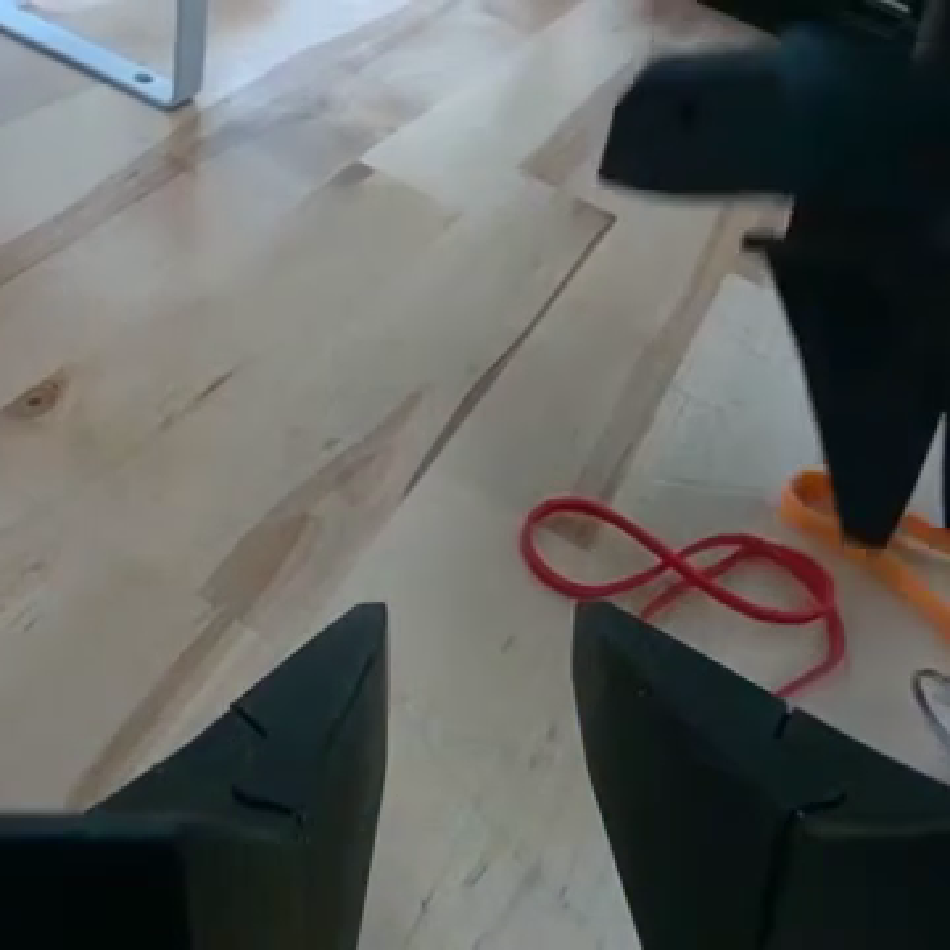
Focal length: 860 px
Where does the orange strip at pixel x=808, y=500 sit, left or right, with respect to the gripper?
Right, no doubt.
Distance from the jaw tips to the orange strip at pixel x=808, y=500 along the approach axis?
About 123 mm, forward only.
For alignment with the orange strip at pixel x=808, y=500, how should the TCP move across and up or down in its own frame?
It's 100 mm to the right and 29 mm down.
